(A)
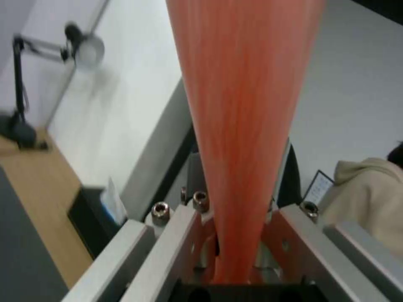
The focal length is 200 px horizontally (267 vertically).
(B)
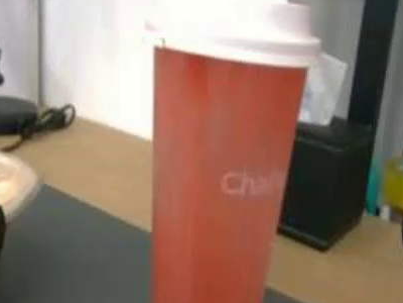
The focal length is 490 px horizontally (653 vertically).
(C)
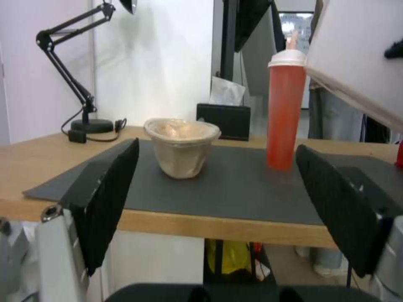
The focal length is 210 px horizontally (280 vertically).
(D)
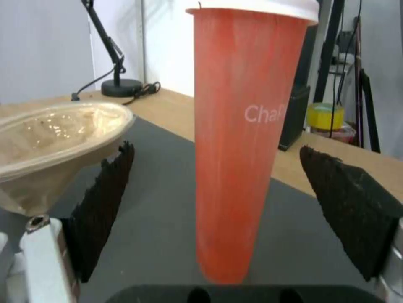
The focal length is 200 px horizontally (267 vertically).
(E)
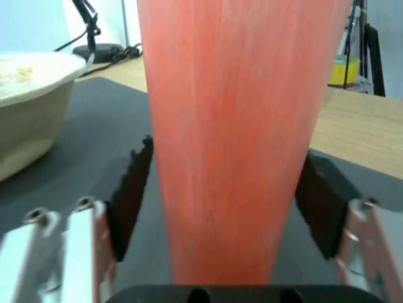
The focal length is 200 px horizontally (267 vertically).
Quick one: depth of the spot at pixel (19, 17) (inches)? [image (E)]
32.0
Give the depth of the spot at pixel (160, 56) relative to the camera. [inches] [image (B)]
9.3
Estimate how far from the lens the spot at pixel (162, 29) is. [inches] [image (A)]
33.2
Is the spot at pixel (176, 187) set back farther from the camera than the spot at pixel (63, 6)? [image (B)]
No.
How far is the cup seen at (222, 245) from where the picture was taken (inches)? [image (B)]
9.5
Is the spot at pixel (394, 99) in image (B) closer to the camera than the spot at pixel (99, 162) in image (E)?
No.
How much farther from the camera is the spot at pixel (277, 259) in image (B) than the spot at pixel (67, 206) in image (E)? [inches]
13.7
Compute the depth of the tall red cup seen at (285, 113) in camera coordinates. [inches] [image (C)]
16.9
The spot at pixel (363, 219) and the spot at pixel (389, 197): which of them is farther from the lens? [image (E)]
spot at pixel (389, 197)
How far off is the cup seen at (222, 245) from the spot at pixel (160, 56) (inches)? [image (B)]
2.9
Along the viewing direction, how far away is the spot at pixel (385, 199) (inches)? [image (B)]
35.0
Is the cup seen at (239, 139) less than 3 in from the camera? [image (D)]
No.
